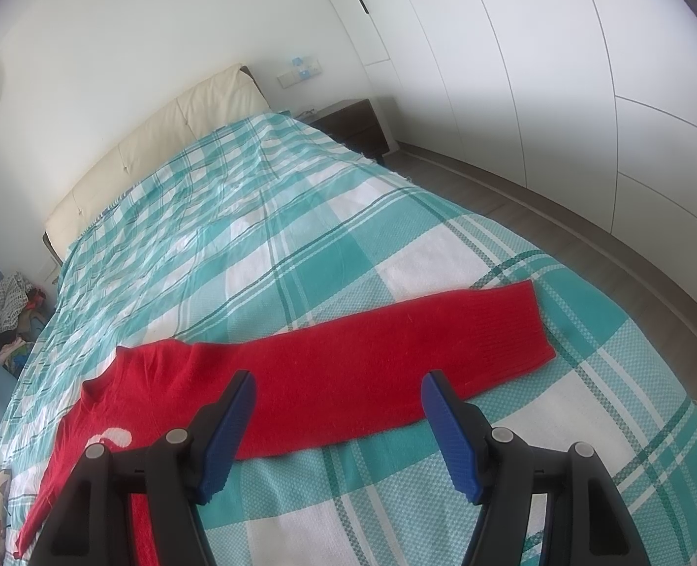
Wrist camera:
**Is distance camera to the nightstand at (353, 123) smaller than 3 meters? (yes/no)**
Yes

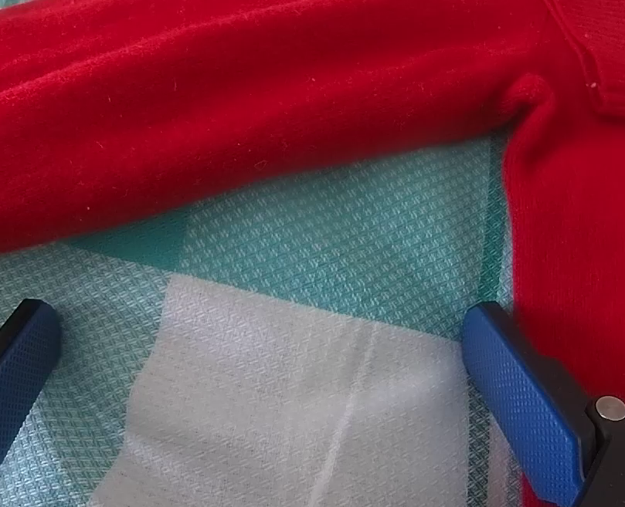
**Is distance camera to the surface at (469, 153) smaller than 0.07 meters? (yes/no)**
No

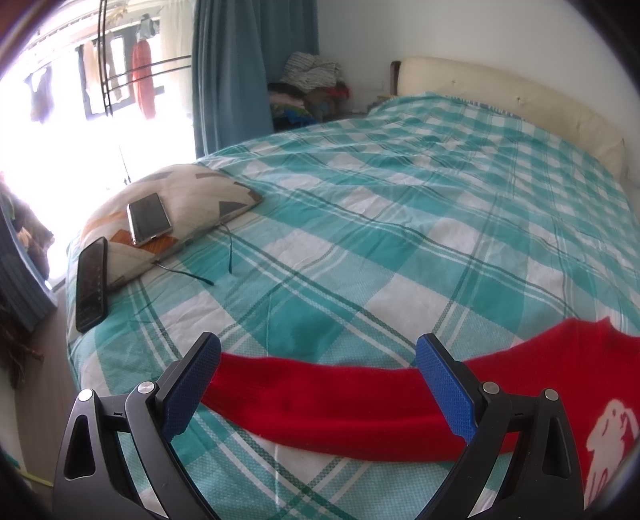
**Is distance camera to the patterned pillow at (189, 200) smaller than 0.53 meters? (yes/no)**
Yes

